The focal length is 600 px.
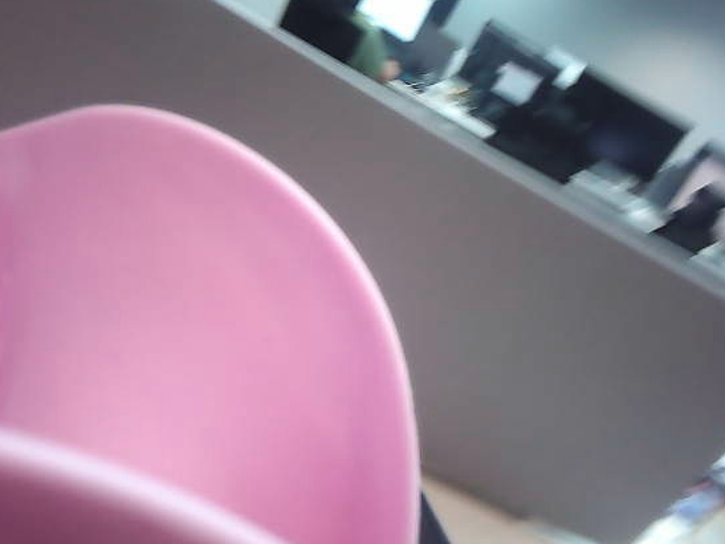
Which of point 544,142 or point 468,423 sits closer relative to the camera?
point 468,423

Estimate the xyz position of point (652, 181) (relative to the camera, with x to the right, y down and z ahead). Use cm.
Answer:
(175.7, -55.1, 366.1)

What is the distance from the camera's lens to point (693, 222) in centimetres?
305.0

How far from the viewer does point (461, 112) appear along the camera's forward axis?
365.6 cm

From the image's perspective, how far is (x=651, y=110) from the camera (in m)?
3.491

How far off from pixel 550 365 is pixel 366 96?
30.7 centimetres

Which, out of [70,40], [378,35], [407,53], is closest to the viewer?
[70,40]

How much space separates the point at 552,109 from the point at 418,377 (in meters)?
3.066

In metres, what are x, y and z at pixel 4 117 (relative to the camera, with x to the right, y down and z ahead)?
(-0.294, -0.127, 0.493)

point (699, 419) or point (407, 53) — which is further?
point (407, 53)

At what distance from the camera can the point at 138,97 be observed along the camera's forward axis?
0.478 m

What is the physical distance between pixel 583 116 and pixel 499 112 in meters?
0.494

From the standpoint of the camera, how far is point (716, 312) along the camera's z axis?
53.9 cm

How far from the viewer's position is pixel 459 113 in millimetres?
3603

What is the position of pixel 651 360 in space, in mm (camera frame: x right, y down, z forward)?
(268, 82, 566)

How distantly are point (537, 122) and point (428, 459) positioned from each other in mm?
2956

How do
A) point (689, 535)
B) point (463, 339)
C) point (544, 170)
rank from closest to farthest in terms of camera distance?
point (463, 339) < point (689, 535) < point (544, 170)

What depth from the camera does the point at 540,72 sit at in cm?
357.1

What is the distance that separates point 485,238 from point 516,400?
0.591 feet

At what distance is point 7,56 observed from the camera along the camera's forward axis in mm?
468

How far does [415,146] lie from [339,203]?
8.0 cm

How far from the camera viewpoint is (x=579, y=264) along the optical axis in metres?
0.527

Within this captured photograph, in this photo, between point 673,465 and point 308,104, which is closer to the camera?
point 308,104
